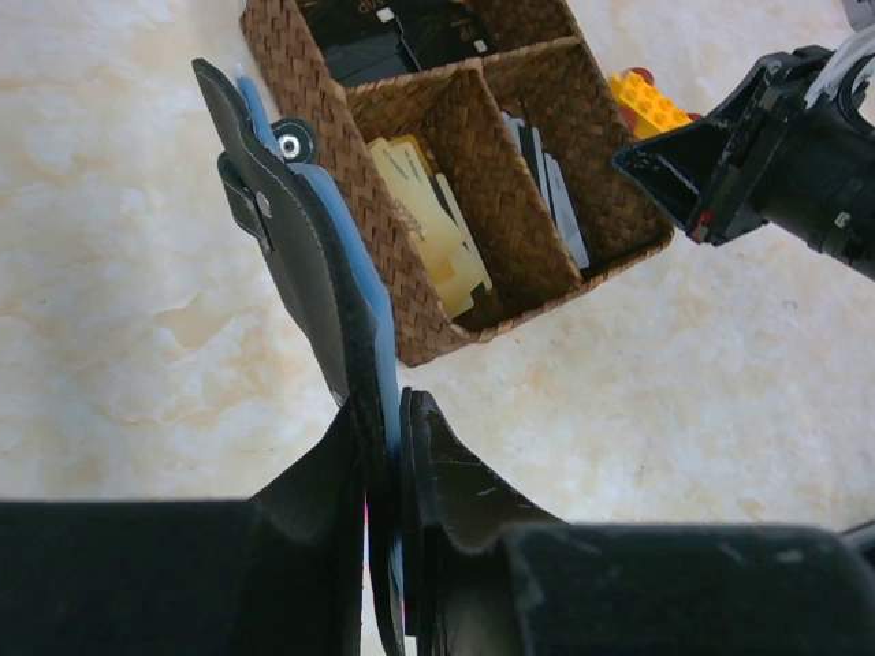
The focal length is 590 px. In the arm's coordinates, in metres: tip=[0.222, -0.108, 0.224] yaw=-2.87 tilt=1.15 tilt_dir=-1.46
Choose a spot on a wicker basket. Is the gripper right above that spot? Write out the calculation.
Wicker basket: at (537, 81)
Where the gripper would land: (265, 447)
Gap right in the picture ≈ 0.172 m
Gap up in the picture ≈ 0.259 m
Picture right, in the arm's axes = (cos(yaw), sin(yaw)) = (cos(-2.87), sin(-2.87)) = (-0.963, -0.268)
Picture up, in the arm's axes = (-sin(yaw), cos(yaw)) = (0.268, -0.963)
Move = gap right · picture right + gap up · picture up = 0.172 · (-0.963, -0.268) + 0.259 · (0.268, -0.963) = (-0.096, -0.296) m
Goal = tip + move = (0.222, -0.108) + (-0.096, -0.296) = (0.126, -0.404) m
Length of the move = √((-0.096)² + (-0.296)²) = 0.311 m
Lined up (within 0.02 m)? 0.311 ≥ 0.02, so no
